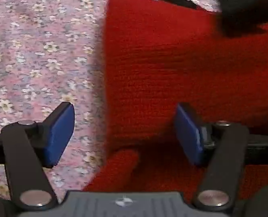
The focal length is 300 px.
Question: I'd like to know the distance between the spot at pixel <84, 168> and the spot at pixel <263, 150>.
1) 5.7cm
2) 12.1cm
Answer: 2

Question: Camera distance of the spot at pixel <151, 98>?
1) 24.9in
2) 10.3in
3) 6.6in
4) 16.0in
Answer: 3

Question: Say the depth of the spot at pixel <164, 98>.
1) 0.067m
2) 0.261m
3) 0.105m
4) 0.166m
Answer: 4

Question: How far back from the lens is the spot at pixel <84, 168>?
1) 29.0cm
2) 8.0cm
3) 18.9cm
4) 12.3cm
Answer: 3

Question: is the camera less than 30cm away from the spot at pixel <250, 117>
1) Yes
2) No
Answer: 1

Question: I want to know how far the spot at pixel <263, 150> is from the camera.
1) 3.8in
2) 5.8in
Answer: 1

